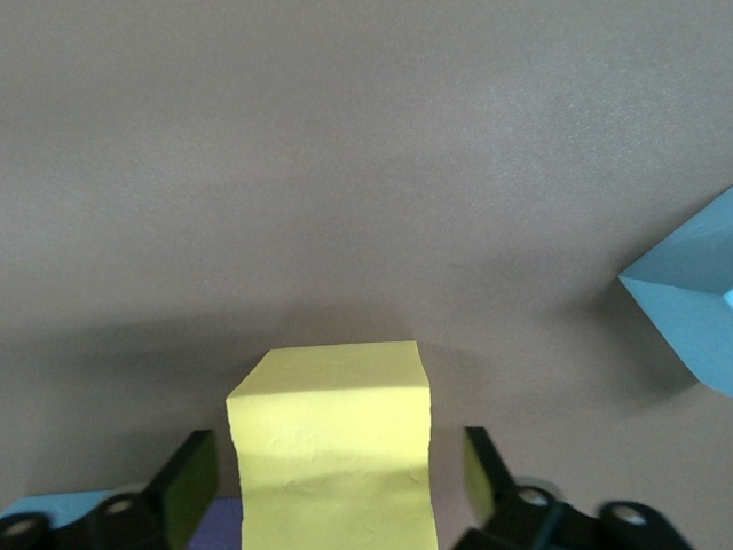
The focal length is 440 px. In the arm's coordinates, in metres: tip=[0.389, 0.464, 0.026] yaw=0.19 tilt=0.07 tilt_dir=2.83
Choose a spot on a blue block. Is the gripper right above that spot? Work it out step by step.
Blue block: at (680, 281)
Spot straight below the gripper: (339, 438)
Offset right in the image ≈ 0.116 m
Offset up in the image ≈ 0.058 m
Image right, in the arm's axes = (cos(yaw), sin(yaw)) = (cos(0.19), sin(0.19)) = (0.982, 0.189)
Image up, in the arm's axes = (-sin(yaw), cos(yaw)) = (-0.189, 0.982)
Move = offset right × image right + offset up × image up = 0.116 × (0.982, 0.189) + 0.058 × (-0.189, 0.982) = (0.103, 0.079) m
New position = tip + move = (0.389, 0.464) + (0.103, 0.079) = (0.492, 0.543) m
Length of the move = √(0.103² + 0.079²) = 0.130 m
Lined up (within 0.02 m)? 0.130 ≥ 0.02, so no
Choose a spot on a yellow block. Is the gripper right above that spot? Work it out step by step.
Yellow block: at (329, 421)
Spot straight below the gripper: (339, 438)
Offset right in the image ≈ 0.001 m
Offset up in the image ≈ 0.020 m
Image right, in the arm's axes = (cos(yaw), sin(yaw)) = (cos(0.19), sin(0.19)) = (0.982, 0.189)
Image up, in the arm's axes = (-sin(yaw), cos(yaw)) = (-0.189, 0.982)
Move = offset right × image right + offset up × image up = 0.001 × (0.982, 0.189) + 0.020 × (-0.189, 0.982) = (-0.003, 0.020) m
New position = tip + move = (0.389, 0.464) + (-0.003, 0.020) = (0.386, 0.484) m
Length of the move = √((-0.003)² + 0.020²) = 0.02022 m
Lined up (within 0.02 m)? 0.02022 ≥ 0.02, so no
